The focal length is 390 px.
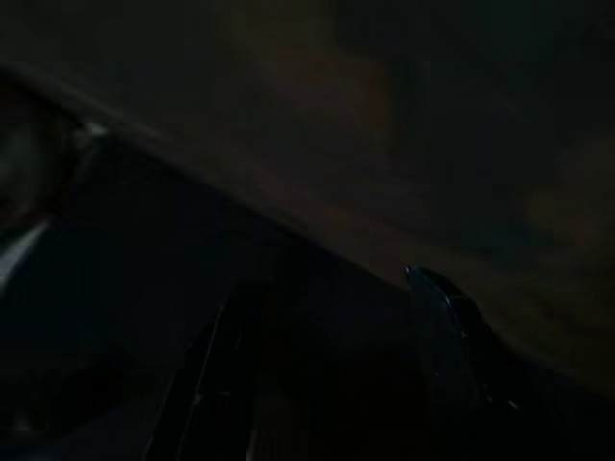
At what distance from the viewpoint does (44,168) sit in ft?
2.86

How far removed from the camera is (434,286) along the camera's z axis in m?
0.10

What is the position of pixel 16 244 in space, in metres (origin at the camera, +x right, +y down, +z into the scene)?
(-0.642, 0.039, 0.837)

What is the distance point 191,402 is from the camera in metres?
0.07

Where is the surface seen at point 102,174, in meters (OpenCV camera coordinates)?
(-0.462, -0.116, 0.853)

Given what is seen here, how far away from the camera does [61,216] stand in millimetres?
837

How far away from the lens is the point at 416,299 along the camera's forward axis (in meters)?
0.11

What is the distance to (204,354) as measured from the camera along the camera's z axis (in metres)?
0.08

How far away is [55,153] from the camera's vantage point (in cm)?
87.9

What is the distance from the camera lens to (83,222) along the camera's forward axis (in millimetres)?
821

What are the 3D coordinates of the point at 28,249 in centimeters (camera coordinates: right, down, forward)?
(-60.7, 4.9, 82.5)

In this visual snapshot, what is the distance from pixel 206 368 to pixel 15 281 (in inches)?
36.66

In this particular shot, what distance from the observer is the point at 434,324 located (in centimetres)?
9.4
